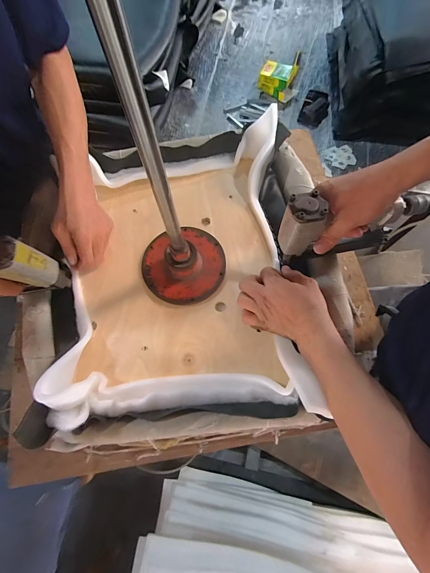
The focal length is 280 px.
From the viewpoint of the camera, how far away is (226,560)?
73.9cm

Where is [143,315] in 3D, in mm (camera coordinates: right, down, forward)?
(-123, 50, 483)

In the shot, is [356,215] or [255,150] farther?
[255,150]

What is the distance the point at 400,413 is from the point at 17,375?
22.85 inches

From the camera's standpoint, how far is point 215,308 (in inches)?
19.16

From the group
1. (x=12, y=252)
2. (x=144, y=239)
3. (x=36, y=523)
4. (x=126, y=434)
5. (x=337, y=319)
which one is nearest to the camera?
(x=12, y=252)

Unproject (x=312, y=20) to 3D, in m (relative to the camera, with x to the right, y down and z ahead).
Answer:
(0.427, -1.162, 1.238)

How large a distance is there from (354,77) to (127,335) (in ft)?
3.44

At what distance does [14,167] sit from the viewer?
0.49m

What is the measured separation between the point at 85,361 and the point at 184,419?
0.610 ft

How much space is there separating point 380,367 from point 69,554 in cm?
137.9

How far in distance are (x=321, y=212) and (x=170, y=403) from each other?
34.1cm

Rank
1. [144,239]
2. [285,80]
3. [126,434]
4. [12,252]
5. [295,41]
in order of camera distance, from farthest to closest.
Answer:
[295,41], [285,80], [144,239], [126,434], [12,252]

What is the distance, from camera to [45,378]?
1.225ft

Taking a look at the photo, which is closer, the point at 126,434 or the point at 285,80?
the point at 126,434

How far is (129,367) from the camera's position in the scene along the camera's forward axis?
45.7cm

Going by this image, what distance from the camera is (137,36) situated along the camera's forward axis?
78.0 cm

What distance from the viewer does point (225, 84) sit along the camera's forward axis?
113.1 centimetres

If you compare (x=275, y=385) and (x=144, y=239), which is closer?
(x=275, y=385)

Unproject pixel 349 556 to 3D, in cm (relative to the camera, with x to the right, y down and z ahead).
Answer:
(40.4, 81.4, 85.3)

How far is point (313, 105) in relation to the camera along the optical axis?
1.02 metres

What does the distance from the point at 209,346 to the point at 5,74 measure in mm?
498

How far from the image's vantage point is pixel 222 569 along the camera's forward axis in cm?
72.7
